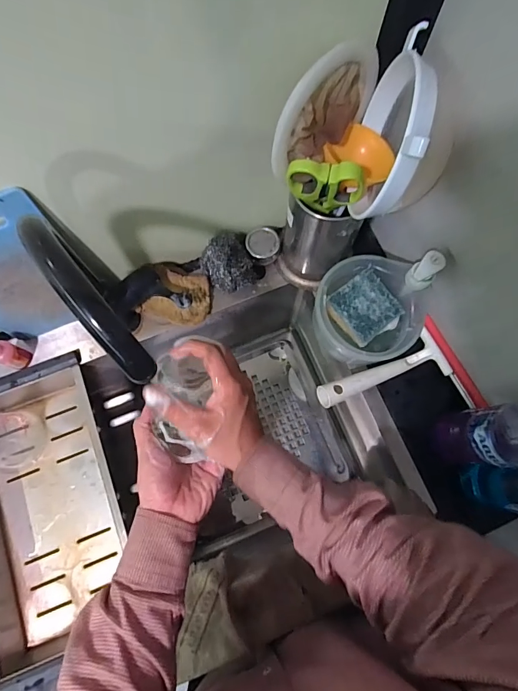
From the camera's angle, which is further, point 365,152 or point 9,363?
point 9,363

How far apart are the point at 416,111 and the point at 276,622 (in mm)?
568

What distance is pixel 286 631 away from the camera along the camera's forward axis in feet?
1.590

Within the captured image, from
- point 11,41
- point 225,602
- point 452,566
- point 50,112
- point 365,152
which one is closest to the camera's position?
point 452,566

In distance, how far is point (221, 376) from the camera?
393 millimetres

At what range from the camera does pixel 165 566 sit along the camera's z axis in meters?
0.374

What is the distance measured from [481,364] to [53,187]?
537 millimetres

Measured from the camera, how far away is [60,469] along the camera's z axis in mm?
580

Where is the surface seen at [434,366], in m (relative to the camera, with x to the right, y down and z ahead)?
(0.246, 0.030, 0.551)

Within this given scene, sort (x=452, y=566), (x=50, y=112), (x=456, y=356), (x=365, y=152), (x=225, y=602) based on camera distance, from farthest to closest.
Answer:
(x=50, y=112)
(x=456, y=356)
(x=225, y=602)
(x=365, y=152)
(x=452, y=566)

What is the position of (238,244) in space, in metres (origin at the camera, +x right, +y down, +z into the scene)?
(-0.030, -0.143, 0.560)

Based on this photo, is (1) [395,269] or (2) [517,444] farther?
(1) [395,269]

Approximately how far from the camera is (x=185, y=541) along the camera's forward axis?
392mm

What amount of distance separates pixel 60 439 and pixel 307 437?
16.33 inches

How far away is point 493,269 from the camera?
1.438 ft

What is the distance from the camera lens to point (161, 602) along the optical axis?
0.361m

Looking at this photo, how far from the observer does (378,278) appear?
1.698ft

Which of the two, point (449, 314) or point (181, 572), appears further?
point (449, 314)

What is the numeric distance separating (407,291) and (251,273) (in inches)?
8.44

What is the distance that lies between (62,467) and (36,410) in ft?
0.308

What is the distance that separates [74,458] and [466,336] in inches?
22.86

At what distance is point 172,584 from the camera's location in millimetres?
373

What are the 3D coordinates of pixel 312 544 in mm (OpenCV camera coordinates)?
(51, 189, 373)
